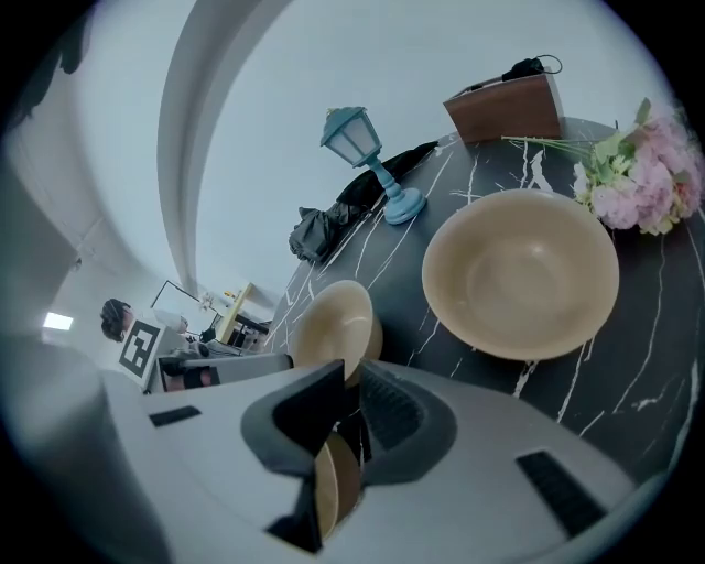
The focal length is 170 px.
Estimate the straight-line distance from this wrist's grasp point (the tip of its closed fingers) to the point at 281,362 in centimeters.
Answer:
7.4

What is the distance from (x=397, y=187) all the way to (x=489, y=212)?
0.540 ft

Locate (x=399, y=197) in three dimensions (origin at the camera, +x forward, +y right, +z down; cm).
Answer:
(24.3, 7.4, -12.8)

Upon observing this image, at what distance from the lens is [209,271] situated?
1.472 meters

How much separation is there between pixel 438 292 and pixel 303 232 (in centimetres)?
35.5

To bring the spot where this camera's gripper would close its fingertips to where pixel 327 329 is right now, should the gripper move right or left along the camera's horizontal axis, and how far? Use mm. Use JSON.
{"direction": "left", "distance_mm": 21}

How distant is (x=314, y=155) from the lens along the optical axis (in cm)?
49.3

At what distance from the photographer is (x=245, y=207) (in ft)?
2.392

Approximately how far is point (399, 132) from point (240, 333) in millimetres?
3506

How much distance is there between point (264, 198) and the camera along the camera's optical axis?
672 mm

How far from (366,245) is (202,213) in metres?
1.154

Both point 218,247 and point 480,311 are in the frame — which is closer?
point 480,311

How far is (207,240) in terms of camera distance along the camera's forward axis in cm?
102.6

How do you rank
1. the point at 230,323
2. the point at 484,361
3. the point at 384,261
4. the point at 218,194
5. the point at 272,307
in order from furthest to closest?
the point at 272,307, the point at 230,323, the point at 218,194, the point at 384,261, the point at 484,361

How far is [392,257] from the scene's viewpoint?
0.223 m

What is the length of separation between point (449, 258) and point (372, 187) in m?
0.316

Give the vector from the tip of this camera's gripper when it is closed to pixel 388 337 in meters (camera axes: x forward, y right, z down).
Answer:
(0.051, 0.042, 0.005)

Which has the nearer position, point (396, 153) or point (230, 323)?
point (396, 153)

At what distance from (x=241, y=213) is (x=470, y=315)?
3.338ft

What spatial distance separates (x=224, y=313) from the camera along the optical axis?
1583 millimetres

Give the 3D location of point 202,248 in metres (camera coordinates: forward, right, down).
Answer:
(1.133, -1.293, -0.262)

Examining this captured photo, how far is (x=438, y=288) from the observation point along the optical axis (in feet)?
0.342

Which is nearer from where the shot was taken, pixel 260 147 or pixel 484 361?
pixel 484 361

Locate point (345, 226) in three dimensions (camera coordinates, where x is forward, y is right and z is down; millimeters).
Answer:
(410, -18, -133)

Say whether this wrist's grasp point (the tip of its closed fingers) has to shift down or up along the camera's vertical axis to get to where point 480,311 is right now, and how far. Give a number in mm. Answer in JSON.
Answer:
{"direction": "up", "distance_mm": 29}

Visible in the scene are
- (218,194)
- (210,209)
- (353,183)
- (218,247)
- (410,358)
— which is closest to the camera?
(410,358)

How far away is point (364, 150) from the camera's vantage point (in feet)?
0.601
